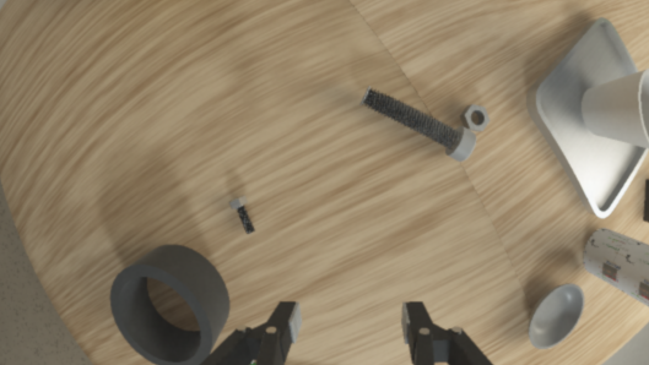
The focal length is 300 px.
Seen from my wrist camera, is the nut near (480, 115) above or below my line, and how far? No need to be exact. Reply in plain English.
For the arm to point straight at the nut near (480, 115), its up/down shift in the gripper's own frame is 11 centimetres up.
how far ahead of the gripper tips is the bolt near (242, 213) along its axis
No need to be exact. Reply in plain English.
The forward distance from the fingertips along the gripper's axis to the bolt near (242, 213) is 6 centimetres.
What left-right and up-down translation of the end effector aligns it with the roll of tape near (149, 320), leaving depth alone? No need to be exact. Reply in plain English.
Pointing the fingers straight at the roll of tape near (149, 320) calls for a shift of 19 centimetres to the left and 5 centimetres down.
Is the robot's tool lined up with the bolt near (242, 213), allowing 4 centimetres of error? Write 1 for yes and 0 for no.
0
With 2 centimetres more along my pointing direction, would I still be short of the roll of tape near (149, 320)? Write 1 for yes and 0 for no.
1
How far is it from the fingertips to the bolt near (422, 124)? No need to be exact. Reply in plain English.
Measured from the fingertips, the bolt near (422, 124) is 13 centimetres away.
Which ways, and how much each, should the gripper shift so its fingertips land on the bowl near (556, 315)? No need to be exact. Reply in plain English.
For the jaws to reach the bowl near (556, 315), they need to travel 22 centimetres to the right, 8 centimetres down and 10 centimetres forward.
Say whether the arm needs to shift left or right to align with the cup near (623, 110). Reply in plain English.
With respect to the fingers, the cup near (623, 110) is located on the right.
